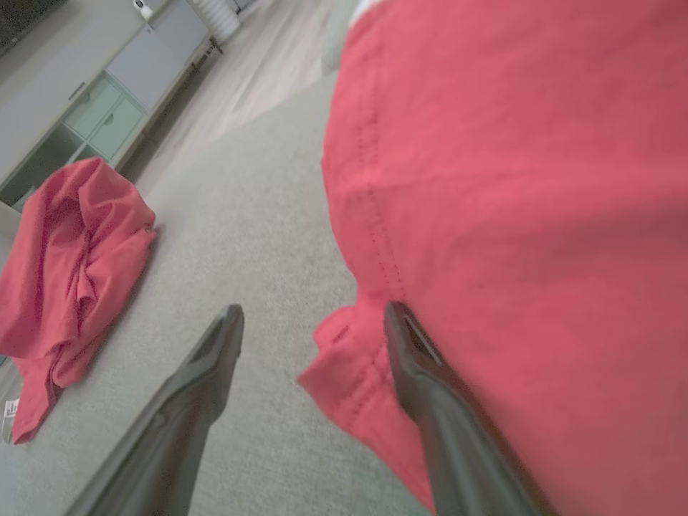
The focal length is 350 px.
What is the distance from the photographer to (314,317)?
0.485 ft

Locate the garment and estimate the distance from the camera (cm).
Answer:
[531,214], 7.3 cm

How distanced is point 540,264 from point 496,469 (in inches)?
1.54

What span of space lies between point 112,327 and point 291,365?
0.200 metres

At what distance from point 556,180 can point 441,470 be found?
0.061 meters

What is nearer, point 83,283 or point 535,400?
point 535,400

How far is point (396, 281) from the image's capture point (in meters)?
0.101

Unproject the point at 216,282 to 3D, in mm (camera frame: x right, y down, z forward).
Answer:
(-77, 14, 207)

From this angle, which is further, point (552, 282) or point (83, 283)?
point (83, 283)

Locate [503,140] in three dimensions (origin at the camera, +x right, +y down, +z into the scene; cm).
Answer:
(3.4, -2.5, 8.0)

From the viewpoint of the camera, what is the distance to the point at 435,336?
0.088 m

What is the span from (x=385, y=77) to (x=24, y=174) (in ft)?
7.547

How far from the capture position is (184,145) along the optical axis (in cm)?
189.7

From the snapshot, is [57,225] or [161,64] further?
[161,64]

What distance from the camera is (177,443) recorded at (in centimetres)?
6.2

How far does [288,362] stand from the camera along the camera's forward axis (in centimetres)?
14.2

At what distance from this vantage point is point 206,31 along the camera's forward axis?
8.680ft

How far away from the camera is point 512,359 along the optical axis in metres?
0.075
